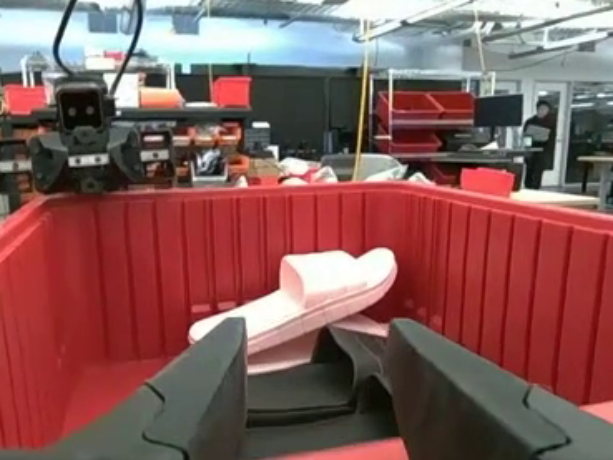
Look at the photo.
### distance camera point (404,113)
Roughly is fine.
Estimated at 471 centimeters.

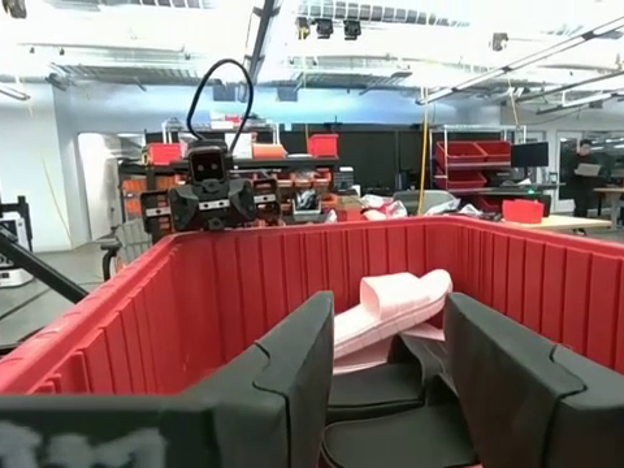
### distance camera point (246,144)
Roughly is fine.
Estimated at 237 centimeters.

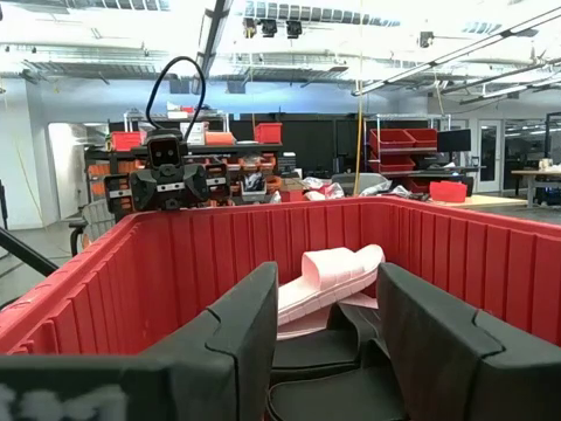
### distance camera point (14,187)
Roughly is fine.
Estimated at 533 centimeters.

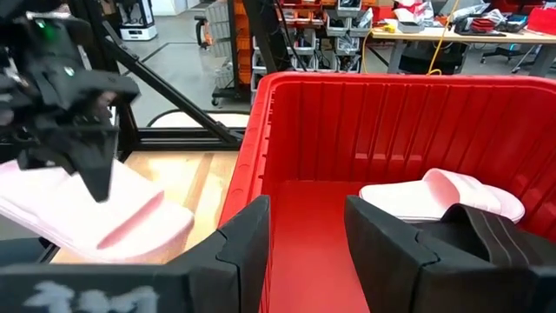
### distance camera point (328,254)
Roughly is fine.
Estimated at 39 centimeters.

